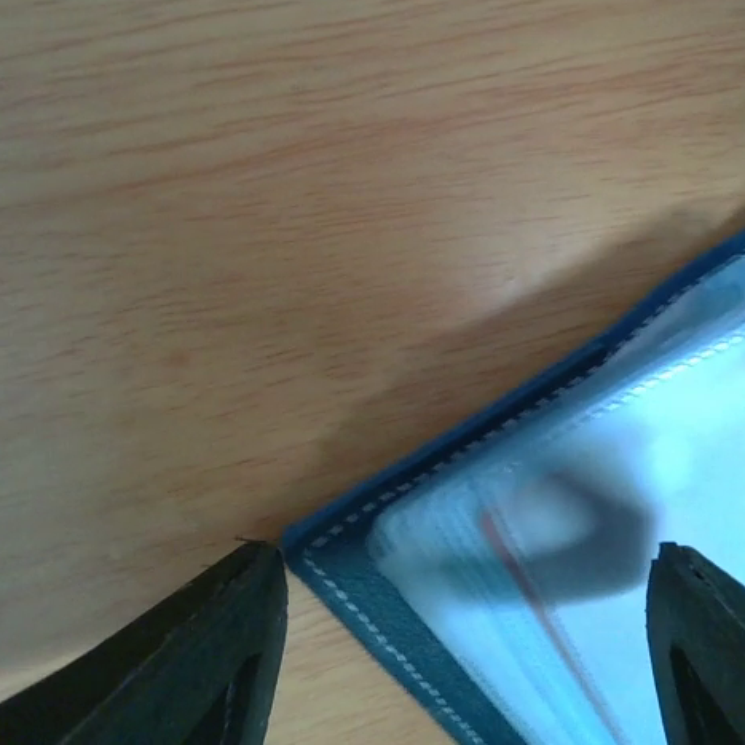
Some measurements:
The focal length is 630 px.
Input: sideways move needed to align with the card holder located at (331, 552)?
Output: It comes to 0.021 m to the left.
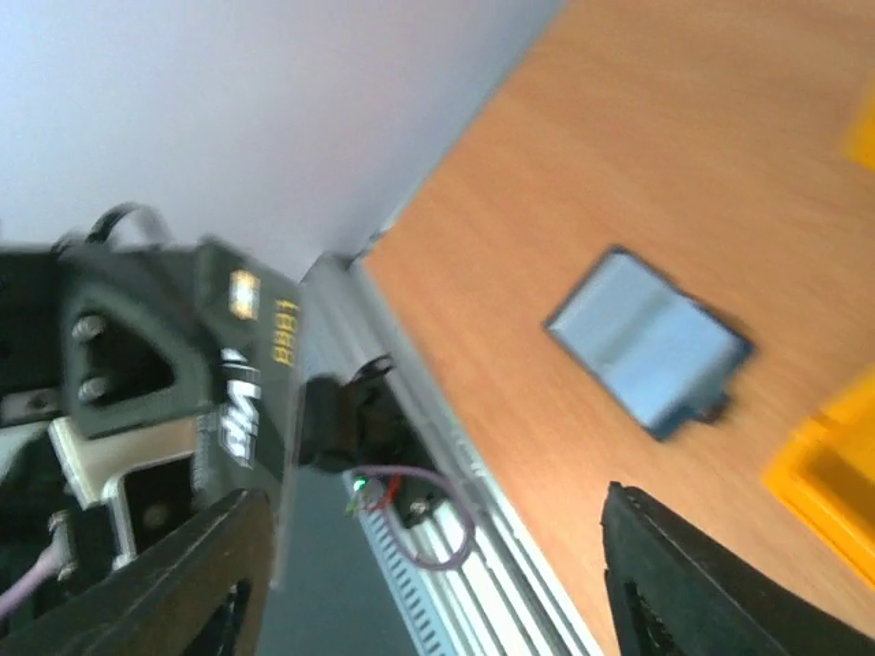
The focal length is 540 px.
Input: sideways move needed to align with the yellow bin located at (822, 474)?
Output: It comes to 0.259 m to the right.
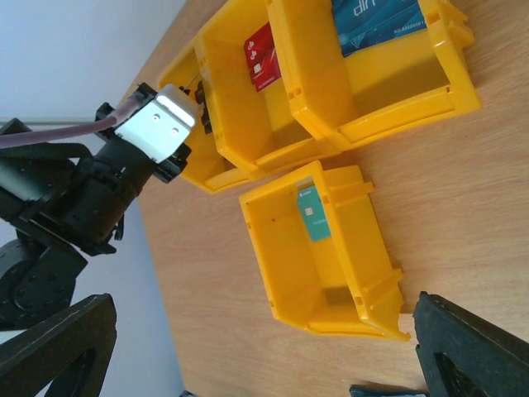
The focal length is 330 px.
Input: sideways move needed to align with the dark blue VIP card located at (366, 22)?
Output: It comes to 0.093 m to the right.
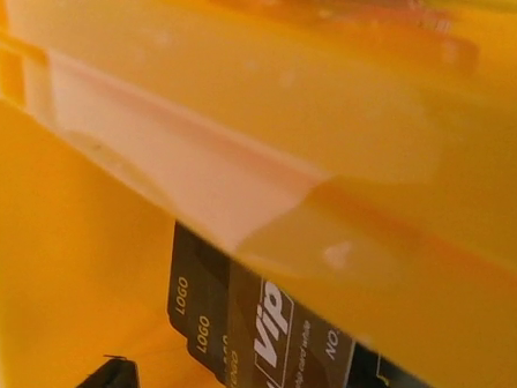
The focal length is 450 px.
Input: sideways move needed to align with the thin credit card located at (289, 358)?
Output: It comes to 0.012 m to the right.
